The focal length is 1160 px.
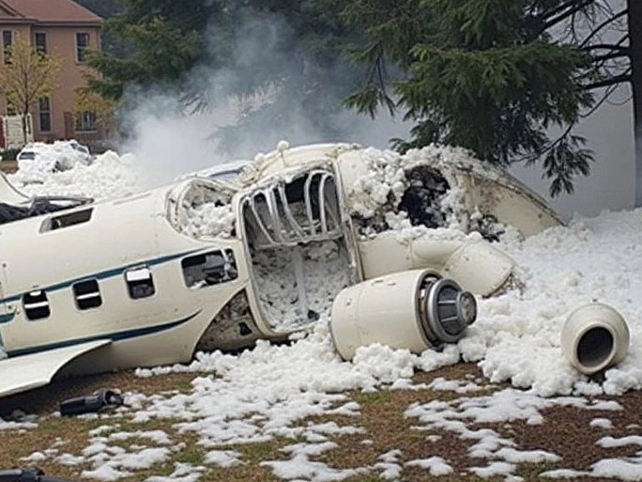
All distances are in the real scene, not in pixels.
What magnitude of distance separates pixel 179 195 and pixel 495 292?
2.64 metres

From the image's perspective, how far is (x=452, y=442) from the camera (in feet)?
21.1

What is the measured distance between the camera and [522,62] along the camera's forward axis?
11.4 meters

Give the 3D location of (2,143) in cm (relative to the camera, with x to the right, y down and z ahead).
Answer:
(-1479, -453, 5347)

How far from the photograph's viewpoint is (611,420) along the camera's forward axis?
6.59 meters

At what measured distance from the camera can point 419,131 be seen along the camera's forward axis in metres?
13.0

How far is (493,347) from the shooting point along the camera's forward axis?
8.17m

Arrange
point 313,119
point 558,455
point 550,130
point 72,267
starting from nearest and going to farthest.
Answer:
point 558,455 → point 72,267 → point 550,130 → point 313,119

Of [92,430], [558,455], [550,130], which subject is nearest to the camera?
[558,455]

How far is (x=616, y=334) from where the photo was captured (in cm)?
717

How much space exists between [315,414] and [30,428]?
186cm

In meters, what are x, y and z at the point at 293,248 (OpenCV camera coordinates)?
(-0.23, 0.06, 9.55)

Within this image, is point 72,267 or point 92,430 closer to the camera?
point 92,430

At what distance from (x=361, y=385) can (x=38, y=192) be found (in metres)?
15.9

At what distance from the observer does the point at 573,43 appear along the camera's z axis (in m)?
13.4

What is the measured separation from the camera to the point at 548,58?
11315 millimetres

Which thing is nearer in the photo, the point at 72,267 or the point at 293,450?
the point at 293,450

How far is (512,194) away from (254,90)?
12.7 metres

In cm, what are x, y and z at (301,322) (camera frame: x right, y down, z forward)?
(-15, 65, 922)

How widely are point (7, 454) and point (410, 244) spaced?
3.91 metres

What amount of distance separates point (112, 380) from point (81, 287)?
0.74 meters

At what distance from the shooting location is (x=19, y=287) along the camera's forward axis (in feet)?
29.0

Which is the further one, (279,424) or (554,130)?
(554,130)
